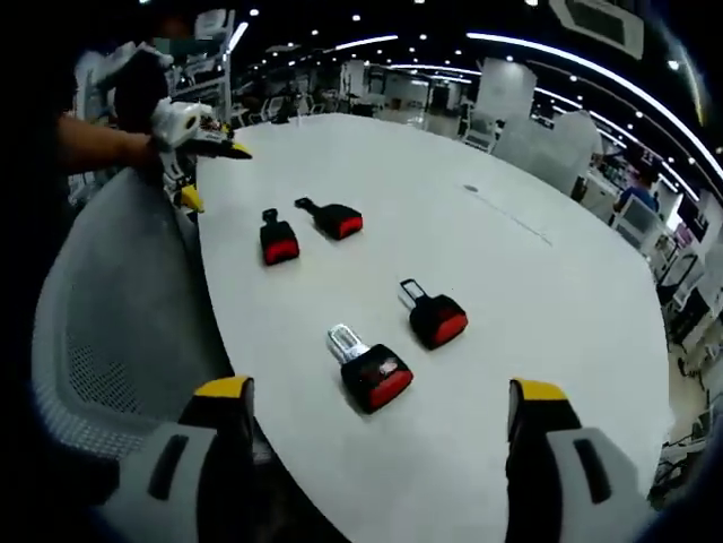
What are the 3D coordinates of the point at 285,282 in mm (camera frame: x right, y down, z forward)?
(-99, 7, 275)

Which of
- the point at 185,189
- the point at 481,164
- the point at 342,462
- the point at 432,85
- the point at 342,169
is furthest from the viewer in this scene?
the point at 432,85

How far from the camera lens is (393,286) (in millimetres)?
276

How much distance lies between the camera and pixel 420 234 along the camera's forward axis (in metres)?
0.355

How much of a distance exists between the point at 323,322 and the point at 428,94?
16.384ft

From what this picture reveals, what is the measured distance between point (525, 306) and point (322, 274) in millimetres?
265

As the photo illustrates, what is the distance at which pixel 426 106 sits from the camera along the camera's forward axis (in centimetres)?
370.4

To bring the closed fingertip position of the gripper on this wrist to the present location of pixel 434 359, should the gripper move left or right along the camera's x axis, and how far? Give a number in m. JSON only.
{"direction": "right", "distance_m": 0.059}

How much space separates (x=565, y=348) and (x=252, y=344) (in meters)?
0.363

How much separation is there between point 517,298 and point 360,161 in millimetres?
523

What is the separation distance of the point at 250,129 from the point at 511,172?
4.828ft

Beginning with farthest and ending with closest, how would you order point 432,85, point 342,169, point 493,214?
point 432,85, point 342,169, point 493,214

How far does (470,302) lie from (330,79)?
17.123 ft

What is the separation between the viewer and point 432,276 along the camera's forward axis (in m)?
0.290

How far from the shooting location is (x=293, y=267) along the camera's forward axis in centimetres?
29.4

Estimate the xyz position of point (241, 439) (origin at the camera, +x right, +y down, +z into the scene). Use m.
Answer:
(-0.046, 0.058, 0.062)

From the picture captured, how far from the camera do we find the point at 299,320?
237 mm

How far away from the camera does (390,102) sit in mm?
4016

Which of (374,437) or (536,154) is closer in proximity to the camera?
(374,437)

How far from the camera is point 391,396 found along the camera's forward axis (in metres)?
0.178

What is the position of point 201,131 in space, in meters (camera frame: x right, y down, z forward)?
(-0.285, -0.247, 0.278)

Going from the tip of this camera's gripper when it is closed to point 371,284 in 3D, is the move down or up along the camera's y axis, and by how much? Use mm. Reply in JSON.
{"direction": "up", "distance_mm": 53}

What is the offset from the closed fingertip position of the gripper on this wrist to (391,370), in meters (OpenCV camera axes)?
(0.015, 0.014, 0.056)

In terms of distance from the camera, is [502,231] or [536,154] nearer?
[502,231]

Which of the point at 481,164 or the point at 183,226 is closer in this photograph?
the point at 183,226

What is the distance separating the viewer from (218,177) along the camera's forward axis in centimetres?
55.0

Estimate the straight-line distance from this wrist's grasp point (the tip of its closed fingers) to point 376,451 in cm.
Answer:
8.0
